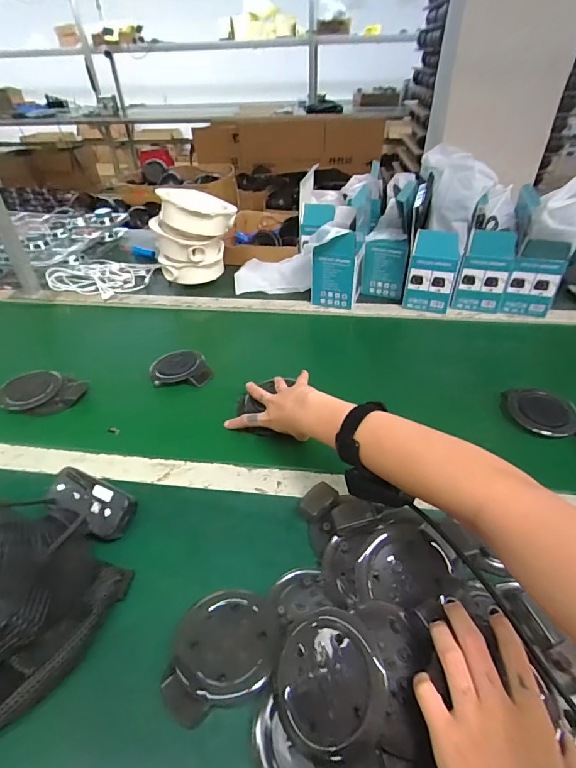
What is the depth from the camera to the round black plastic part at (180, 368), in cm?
67.9
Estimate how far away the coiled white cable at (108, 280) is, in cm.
93.8
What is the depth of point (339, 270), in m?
0.763
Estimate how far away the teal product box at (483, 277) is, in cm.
75.5
